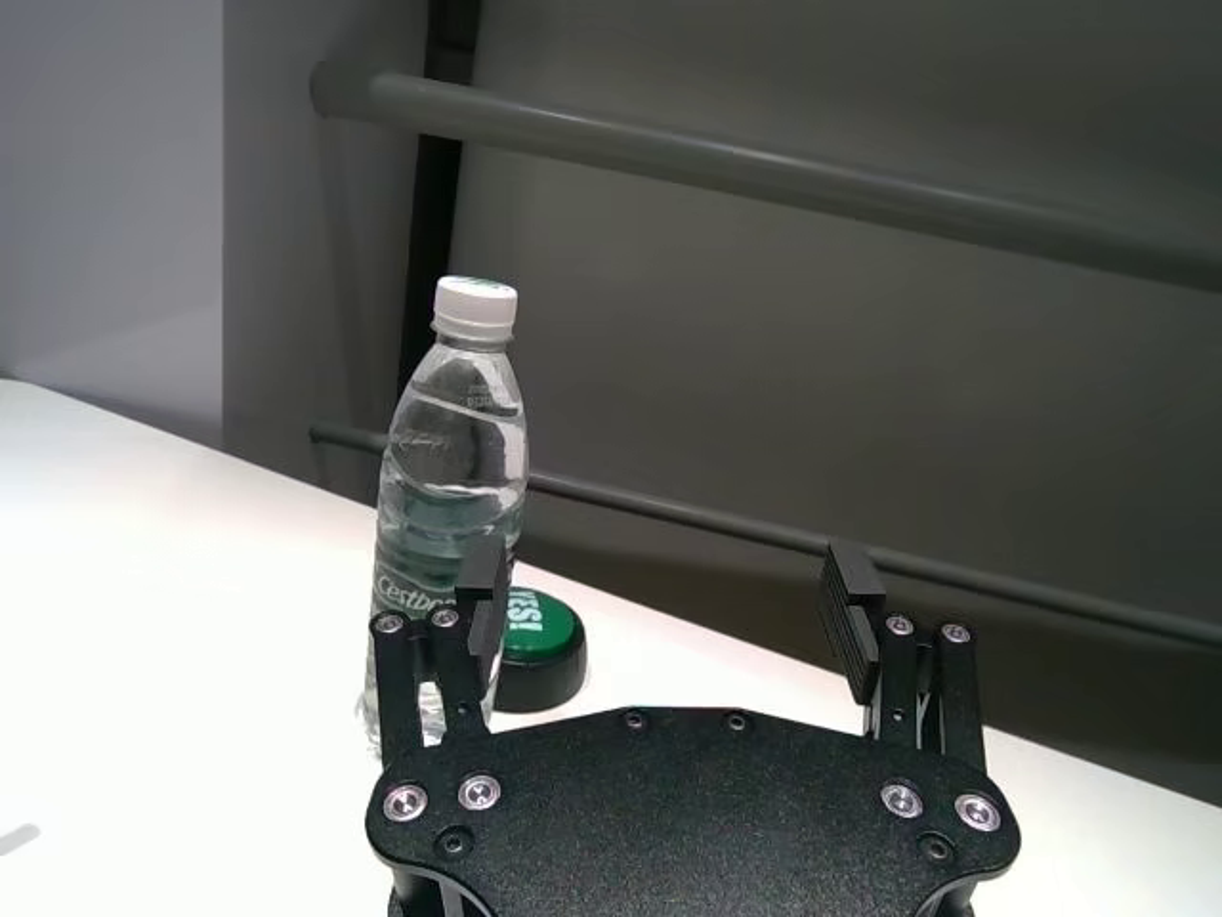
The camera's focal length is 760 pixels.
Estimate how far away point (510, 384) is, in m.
0.297
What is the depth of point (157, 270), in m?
0.600
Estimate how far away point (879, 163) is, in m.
0.809
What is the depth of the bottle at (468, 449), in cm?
29.2
